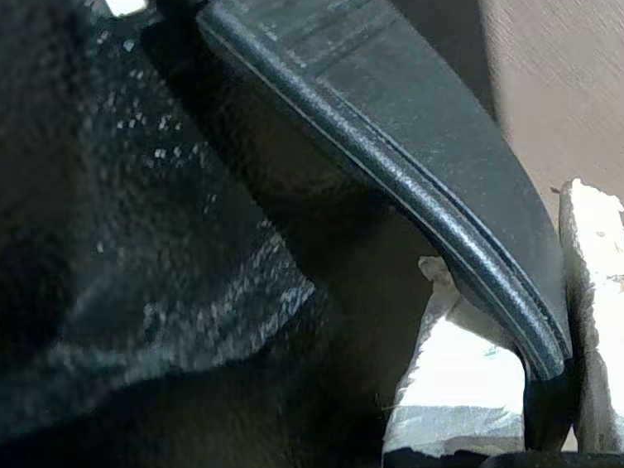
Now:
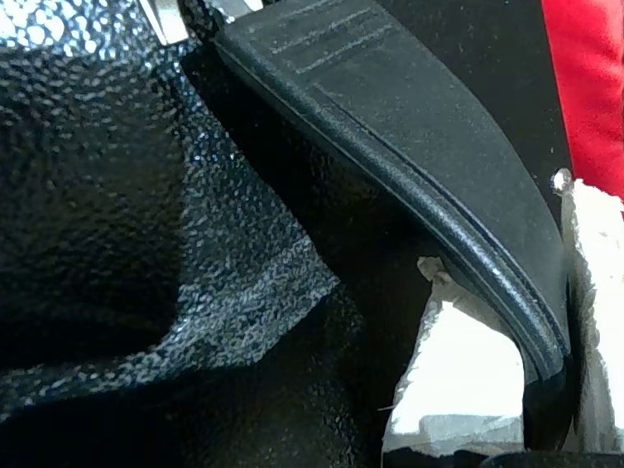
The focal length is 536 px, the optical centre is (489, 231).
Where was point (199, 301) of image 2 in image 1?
moved
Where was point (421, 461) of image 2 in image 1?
on the gripper
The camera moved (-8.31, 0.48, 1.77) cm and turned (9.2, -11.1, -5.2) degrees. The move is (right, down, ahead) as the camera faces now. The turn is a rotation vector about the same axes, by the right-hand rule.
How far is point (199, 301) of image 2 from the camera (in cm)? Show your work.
Same point in image 1: it moved, so can't triangulate
Estimated depth ≈ 8.8 cm
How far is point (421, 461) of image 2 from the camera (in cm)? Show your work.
Same point in image 1: it moves with the camera, so can't triangulate
Estimated depth ≈ 6.9 cm
